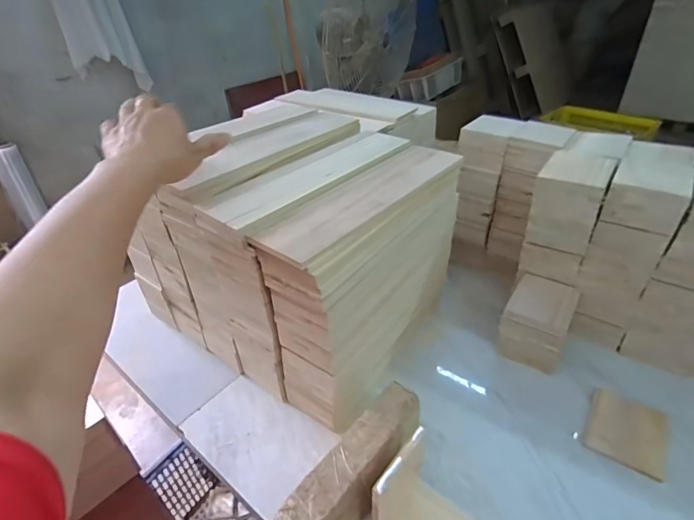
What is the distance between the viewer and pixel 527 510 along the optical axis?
1.563ft

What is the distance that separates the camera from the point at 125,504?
717 mm

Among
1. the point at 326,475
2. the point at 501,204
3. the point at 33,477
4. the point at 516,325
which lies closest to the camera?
the point at 33,477

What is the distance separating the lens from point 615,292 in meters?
0.614

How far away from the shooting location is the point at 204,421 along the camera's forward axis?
591 millimetres

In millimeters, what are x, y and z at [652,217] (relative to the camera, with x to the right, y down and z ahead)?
(408, -57, 528)

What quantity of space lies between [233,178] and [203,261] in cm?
11.7

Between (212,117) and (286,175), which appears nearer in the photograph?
(286,175)

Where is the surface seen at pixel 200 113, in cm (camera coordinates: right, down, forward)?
(-97.0, -96.6, 260.6)

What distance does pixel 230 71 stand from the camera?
8.570ft

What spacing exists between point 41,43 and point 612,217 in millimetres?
2393

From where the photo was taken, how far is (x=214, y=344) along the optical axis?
66.4 centimetres

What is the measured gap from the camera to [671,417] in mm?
548

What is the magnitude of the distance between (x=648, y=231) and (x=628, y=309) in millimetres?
142

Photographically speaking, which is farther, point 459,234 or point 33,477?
point 459,234

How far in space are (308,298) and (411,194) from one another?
192 millimetres

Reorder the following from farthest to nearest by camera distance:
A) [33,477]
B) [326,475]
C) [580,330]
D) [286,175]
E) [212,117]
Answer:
[212,117]
[580,330]
[286,175]
[326,475]
[33,477]

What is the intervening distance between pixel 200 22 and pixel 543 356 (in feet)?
8.578

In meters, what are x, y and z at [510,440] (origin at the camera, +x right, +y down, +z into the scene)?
(0.227, 0.251, 0.549)

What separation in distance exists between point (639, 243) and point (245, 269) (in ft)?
1.770

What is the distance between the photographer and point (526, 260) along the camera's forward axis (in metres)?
0.671

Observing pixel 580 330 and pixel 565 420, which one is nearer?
pixel 565 420

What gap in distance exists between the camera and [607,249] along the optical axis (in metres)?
0.585
